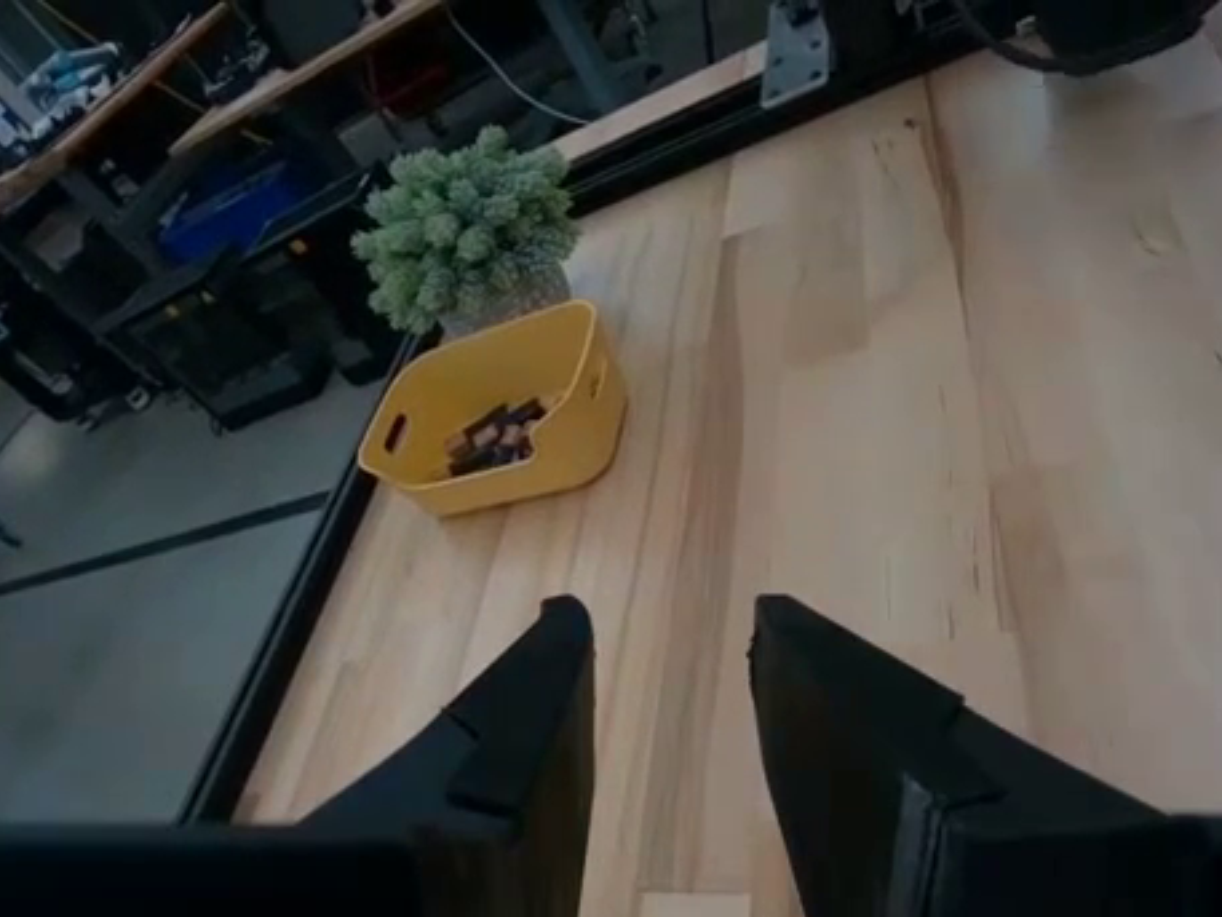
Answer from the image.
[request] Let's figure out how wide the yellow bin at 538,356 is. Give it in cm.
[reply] 16.5 cm.
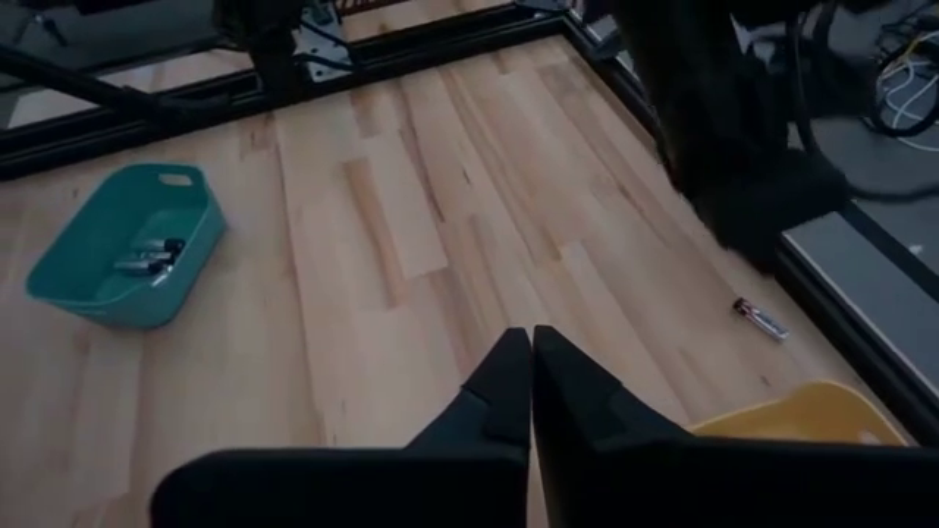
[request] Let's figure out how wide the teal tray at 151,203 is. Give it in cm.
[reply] 12.0 cm.
